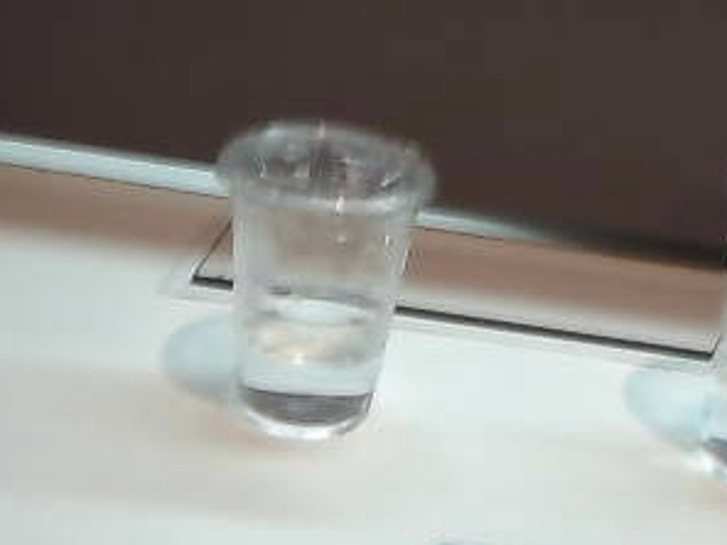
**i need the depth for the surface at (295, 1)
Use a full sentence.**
The surface at (295, 1) lies at roughly 27.8 inches from the camera.

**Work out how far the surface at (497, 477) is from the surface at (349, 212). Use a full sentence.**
As the crow flies, the surface at (497, 477) to the surface at (349, 212) is 5.6 inches.

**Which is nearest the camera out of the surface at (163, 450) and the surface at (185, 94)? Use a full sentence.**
Weighing the surface at (163, 450) against the surface at (185, 94) for camera distance, the nearer is the surface at (163, 450).

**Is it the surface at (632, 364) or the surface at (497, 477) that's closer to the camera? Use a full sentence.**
Of the surface at (632, 364) and the surface at (497, 477), the lower depth value goes to the surface at (497, 477).

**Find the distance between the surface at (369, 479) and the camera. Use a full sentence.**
The camera is separated from the surface at (369, 479) by 19.6 inches.

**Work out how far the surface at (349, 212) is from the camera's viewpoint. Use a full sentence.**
In camera coordinates, the surface at (349, 212) has a depth of 18.3 inches.

